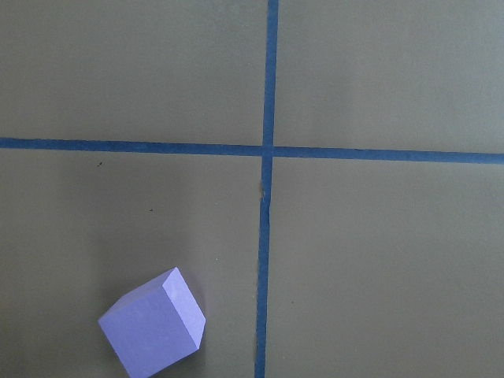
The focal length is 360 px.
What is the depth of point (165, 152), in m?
0.345
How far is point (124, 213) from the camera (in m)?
0.346
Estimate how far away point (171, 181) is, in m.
0.346
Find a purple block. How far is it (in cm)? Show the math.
Position in the image: (154, 322)
Edge pixels: (114, 349), (196, 303)
Span in the image = sqrt((196 - 114)^2 + (349 - 303)^2) = 94 px
Real span ≈ 7.8 cm
Distance from the camera = focal length * real span / span in the image = 360 * 7.8 / 94 = 29.9 cm
